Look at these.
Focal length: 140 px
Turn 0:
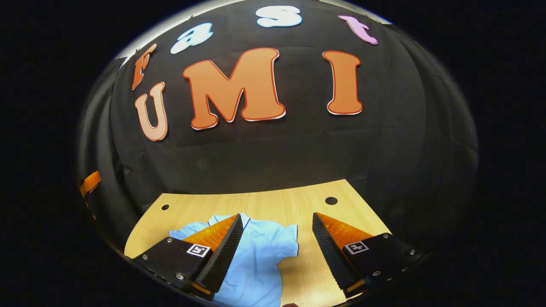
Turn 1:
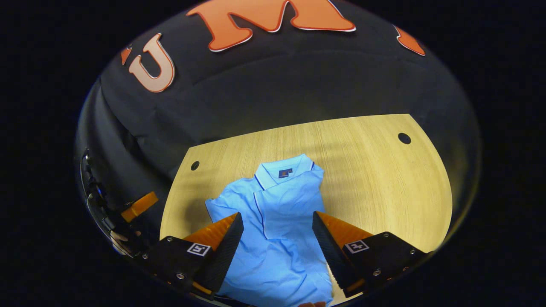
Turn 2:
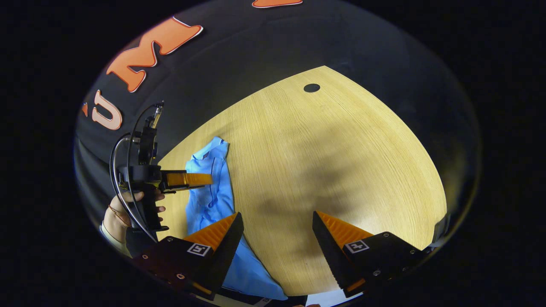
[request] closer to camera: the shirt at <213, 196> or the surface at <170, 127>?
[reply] The shirt at <213, 196>.
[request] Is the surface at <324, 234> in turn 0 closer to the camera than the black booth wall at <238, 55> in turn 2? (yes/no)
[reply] Yes.
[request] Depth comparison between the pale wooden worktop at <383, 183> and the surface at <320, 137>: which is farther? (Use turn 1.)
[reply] The surface at <320, 137>.
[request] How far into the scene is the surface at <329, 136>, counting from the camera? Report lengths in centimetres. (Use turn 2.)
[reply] 27.0 cm.
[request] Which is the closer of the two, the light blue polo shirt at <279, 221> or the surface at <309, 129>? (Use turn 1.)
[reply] The light blue polo shirt at <279, 221>.
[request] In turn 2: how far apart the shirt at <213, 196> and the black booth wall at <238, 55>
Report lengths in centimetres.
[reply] 48.5 cm.
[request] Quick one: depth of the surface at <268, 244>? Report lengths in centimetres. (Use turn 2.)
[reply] 21.6 cm.
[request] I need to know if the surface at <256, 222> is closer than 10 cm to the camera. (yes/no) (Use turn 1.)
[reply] No.
